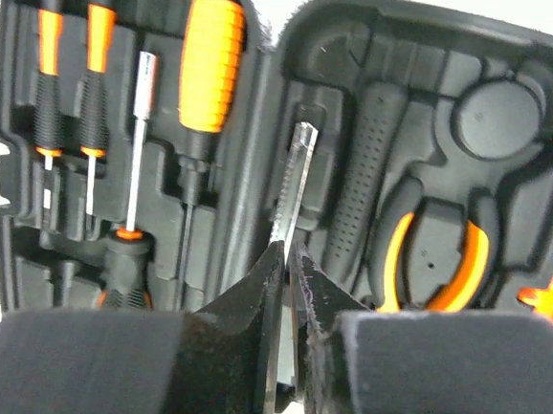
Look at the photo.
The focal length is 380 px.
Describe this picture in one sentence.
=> A dark gripper reaches over an open black tool case that holds screwdrivers, pliers with orange and black handles, and other tools in molded slots.
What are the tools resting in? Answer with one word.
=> Case
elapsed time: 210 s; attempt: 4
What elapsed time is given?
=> The elapsed time given is 210 s.
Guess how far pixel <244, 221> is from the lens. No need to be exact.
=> 19 cm
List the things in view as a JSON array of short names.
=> ["black tool case", "screwdrivers", "pliers", "thin metal blade", "gripper"]
